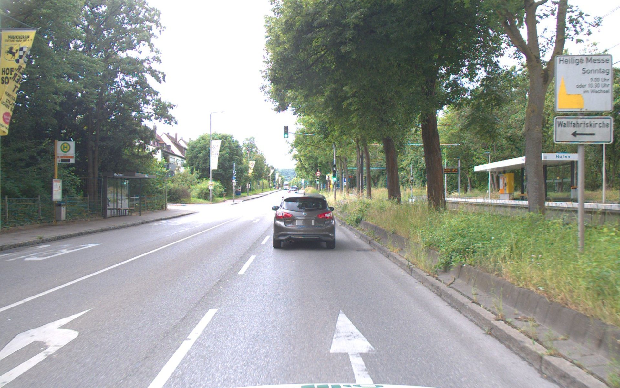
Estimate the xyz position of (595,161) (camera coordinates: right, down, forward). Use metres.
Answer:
(18.47, -1.81, 34.28)

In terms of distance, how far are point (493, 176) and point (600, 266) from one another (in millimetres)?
55974

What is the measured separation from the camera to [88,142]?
28.7m

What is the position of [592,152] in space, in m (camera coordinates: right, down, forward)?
(18.19, -2.42, 34.24)

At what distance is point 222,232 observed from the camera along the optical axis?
19969 millimetres

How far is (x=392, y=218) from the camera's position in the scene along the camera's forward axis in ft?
49.0

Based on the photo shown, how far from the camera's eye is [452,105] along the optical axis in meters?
15.2

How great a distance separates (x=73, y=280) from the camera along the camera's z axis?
30.3 ft

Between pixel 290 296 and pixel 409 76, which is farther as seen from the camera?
pixel 409 76

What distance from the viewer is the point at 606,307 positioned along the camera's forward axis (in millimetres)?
4759

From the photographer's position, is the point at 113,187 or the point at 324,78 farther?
the point at 113,187

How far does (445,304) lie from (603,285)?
2.36 meters

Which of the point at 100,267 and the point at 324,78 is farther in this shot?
the point at 324,78

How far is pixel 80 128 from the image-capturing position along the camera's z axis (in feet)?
95.8

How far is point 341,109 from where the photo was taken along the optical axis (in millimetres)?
26584

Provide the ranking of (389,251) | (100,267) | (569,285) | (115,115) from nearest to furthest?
(569,285)
(100,267)
(389,251)
(115,115)

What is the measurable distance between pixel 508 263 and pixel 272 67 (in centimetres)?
984

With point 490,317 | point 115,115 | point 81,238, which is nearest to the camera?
point 490,317

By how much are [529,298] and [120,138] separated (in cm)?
2698

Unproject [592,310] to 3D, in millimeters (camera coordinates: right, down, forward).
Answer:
(2662, 1097, 5013)

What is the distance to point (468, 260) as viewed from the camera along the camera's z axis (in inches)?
344

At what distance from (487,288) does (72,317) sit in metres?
5.45

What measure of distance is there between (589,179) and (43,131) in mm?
38033
